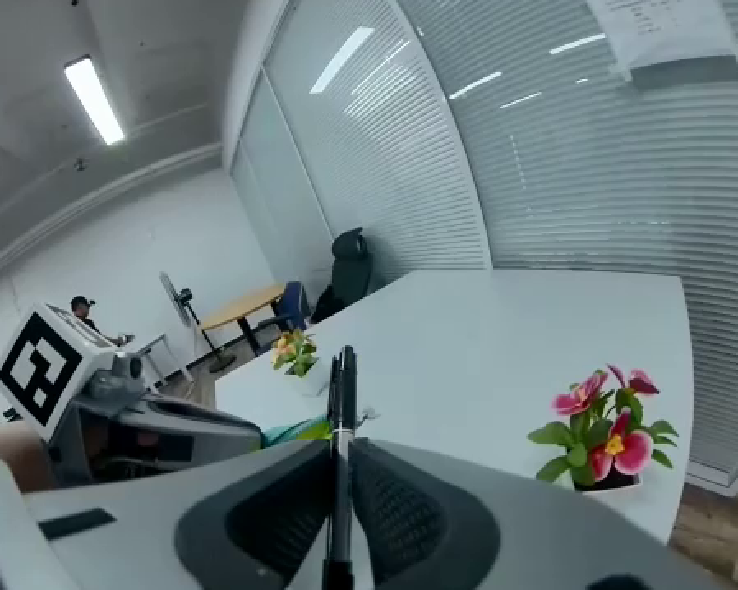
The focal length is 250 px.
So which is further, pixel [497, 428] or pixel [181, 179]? pixel [181, 179]
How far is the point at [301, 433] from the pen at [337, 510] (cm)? 8.7 cm
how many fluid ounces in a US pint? 16 fluid ounces
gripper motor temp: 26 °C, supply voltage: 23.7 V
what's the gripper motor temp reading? The gripper motor is at 26 °C.
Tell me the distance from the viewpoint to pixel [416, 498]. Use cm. 5.9 cm
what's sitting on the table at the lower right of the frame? It's a small potted plant with pink flowers.
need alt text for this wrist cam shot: A gripper holds a pen over a white table with potted flowers in an office.
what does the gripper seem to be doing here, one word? Grasping
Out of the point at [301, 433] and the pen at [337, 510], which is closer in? the pen
